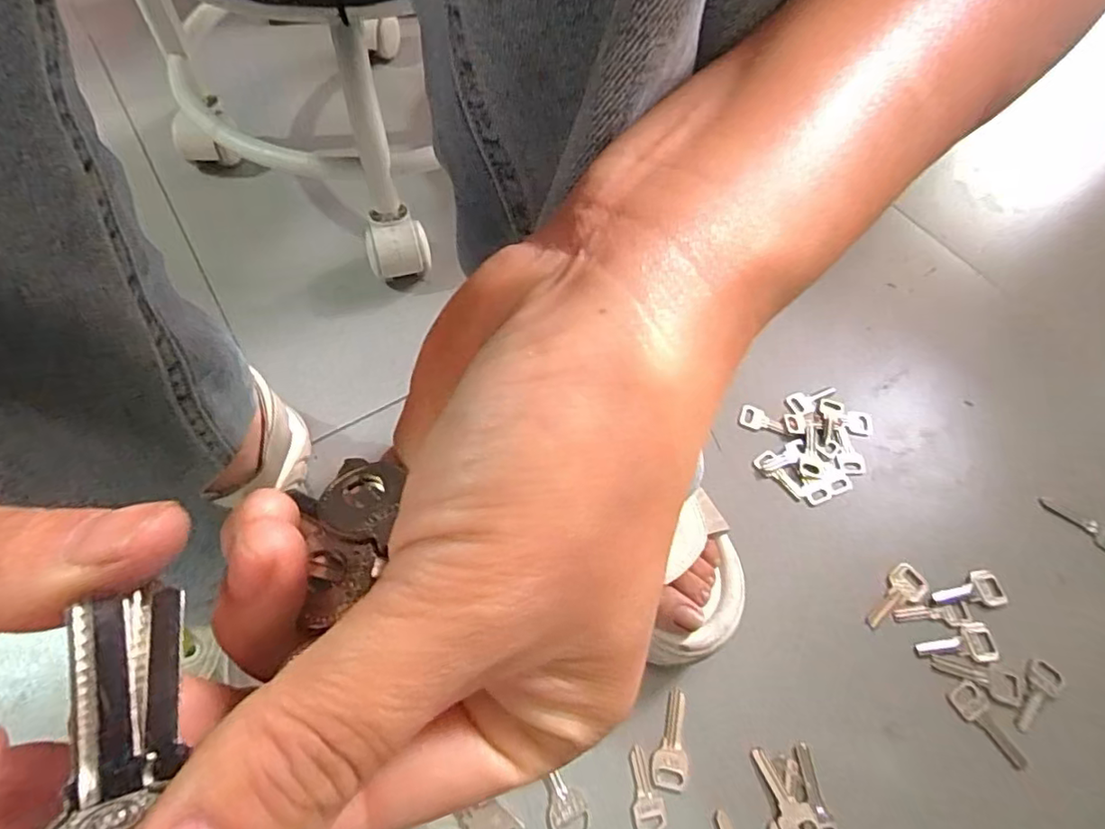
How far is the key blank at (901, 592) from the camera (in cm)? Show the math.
Edges: (919, 572), (867, 625)
True size ≈ 4.9 cm
Size in the image = √((919 - 867)² + (625 - 572)²) = 74 px
Focal length ≈ 590 px
Distance from the camera = focal length × true size / size in the image = 590 × 4.9 / 74 = 39.1 cm
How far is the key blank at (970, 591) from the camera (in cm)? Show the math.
Edges: (930, 594), (1007, 598)
True size ≈ 5.2 cm
Size in the image = √((1007 - 930)² + (598 - 594)²) = 77 px
Distance from the camera = focal length × true size / size in the image = 590 × 5.2 / 77 = 39.8 cm
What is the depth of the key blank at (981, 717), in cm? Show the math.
Edges: (956, 685), (1026, 767)
True size ≈ 6.6 cm
Size in the image = √((1026 - 956)² + (767 - 685)²) = 108 px
Distance from the camera = focal length × true size / size in the image = 590 × 6.6 / 108 = 36.1 cm
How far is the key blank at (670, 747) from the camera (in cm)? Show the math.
Edges: (672, 690), (672, 792)
True size ≈ 6.0 cm
Size in the image = 792 - 690 = 102 px
Distance from the camera = focal length × true size / size in the image = 590 × 6.0 / 102 = 34.7 cm
